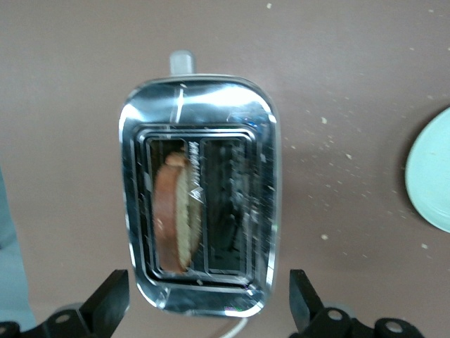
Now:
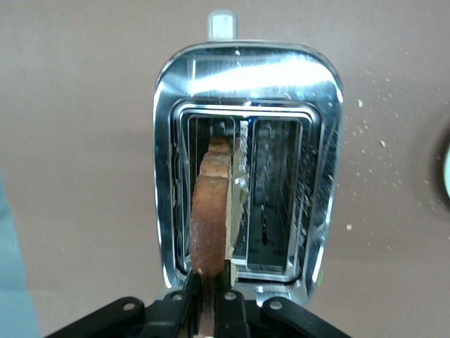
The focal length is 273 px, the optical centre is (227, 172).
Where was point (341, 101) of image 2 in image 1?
[274, 122]
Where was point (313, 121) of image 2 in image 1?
[252, 139]
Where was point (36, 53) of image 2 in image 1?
[38, 88]
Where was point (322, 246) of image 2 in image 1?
[272, 251]
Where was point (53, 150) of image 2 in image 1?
[52, 172]
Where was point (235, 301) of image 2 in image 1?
on the gripper
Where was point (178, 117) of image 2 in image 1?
[141, 141]
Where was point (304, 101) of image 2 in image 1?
[241, 122]
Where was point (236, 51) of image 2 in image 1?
[182, 84]
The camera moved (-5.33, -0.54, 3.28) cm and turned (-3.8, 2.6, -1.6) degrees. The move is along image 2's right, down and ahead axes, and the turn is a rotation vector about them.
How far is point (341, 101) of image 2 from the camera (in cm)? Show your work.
In image 1: (274, 122)
Lens distortion: small
With the camera's turn undone = (274, 122) rotated by (3.8, -2.6, 1.6) degrees = (264, 105)
Parallax in x = 264 - 341 = -77 px
Pixels from centre = 264 - 227 = 37 px
Depth = (focal length × move right - pixels from centre × move ahead) / parallax = (273 × (-5.33) - 37 × 3.28) / (-77) = (-1455.09 - 121.36) / (-77) = -1576.45 / (-77) = 20.5 cm
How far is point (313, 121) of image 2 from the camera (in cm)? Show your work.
In image 1: (252, 139)
Lens distortion: small
With the camera's turn undone = (252, 139) rotated by (3.8, -2.6, 1.6) degrees = (241, 121)
Parallax in x = 241 - 313 = -72 px
Pixels from centre = 241 - 227 = 14 px
Depth = (focal length × move right - pixels from centre × move ahead) / parallax = (273 × (-5.33) - 14 × 3.28) / (-72) = (-1455.09 - 45.92) / (-72) = -1501.01 / (-72) = 20.8 cm
